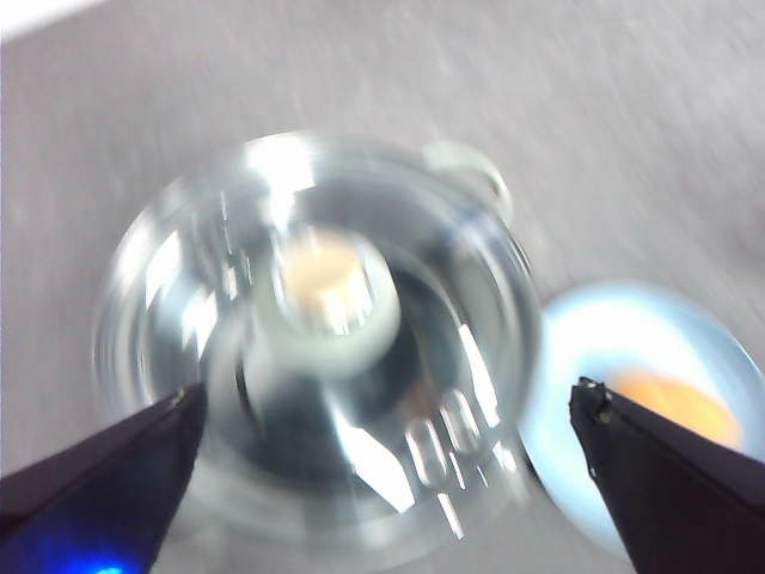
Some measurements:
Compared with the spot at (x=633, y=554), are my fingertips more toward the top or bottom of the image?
The fingertips are closer to the top edge than the spot at (x=633, y=554).
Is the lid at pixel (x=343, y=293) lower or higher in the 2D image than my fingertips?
In the 2D image, the lid at pixel (x=343, y=293) appears higher than the fingertips.
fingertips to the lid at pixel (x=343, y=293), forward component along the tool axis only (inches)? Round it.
Still 5 inches.
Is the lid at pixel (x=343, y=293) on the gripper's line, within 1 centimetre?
No.
